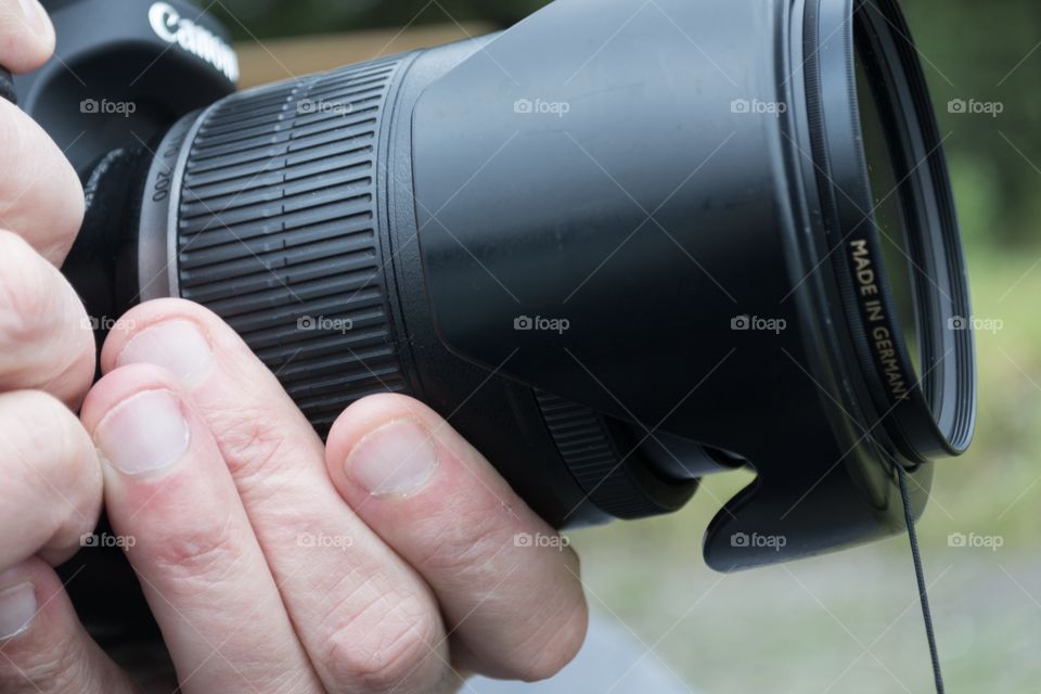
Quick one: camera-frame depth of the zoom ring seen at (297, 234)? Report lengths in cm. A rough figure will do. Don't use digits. Thirty-two centimetres.
